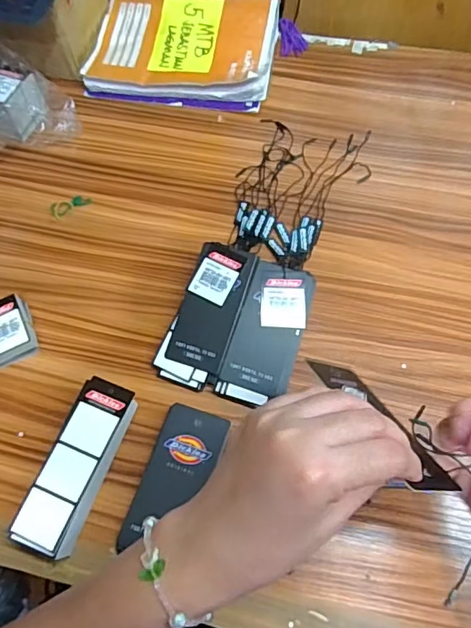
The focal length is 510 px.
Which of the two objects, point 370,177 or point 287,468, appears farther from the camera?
point 370,177

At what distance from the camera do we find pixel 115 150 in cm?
54.5

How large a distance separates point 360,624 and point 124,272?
0.344 metres

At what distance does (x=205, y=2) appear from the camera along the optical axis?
0.597 meters

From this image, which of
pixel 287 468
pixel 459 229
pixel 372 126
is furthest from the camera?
pixel 372 126

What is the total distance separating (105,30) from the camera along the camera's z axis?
0.599 meters

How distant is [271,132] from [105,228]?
8.01 inches

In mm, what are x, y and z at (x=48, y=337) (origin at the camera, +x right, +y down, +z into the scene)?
(-168, 21, 463)

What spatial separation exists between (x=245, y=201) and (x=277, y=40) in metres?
0.234

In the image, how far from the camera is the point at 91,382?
15.68 inches

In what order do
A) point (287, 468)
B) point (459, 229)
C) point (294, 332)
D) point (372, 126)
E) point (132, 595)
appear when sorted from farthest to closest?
point (372, 126)
point (459, 229)
point (294, 332)
point (132, 595)
point (287, 468)

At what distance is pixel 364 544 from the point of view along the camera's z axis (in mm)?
377

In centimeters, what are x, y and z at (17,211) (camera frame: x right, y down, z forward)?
(-22.1, -10.4, 52.1)

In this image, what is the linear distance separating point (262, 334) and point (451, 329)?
164 millimetres

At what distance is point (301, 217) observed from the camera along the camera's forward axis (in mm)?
496

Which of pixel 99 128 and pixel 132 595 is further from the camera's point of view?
pixel 99 128

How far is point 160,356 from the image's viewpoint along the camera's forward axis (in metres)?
0.437

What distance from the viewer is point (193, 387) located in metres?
0.430

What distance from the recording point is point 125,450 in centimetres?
41.8

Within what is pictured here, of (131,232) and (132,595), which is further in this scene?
(131,232)

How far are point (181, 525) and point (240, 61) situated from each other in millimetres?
499

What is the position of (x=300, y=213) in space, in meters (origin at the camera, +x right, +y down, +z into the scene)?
(0.064, -0.099, 0.497)

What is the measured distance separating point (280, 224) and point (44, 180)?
0.253 metres
